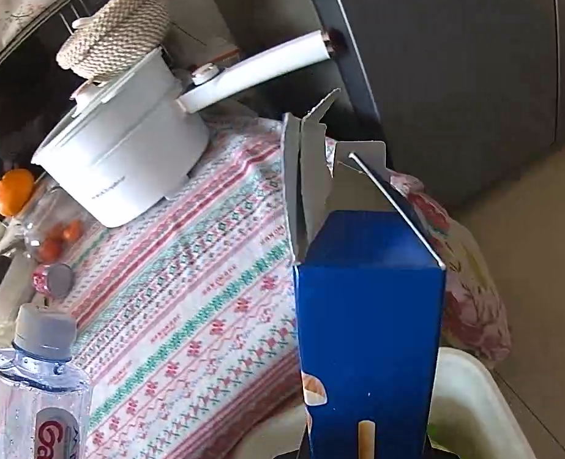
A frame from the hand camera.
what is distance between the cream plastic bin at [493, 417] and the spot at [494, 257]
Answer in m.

0.419 metres.

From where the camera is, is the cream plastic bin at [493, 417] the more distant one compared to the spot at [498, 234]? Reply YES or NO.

NO.

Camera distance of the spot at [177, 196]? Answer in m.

0.510 metres.

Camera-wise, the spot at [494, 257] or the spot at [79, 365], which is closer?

The spot at [79, 365].

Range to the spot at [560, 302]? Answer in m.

0.460 metres.

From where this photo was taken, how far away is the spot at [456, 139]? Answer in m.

0.541 metres.

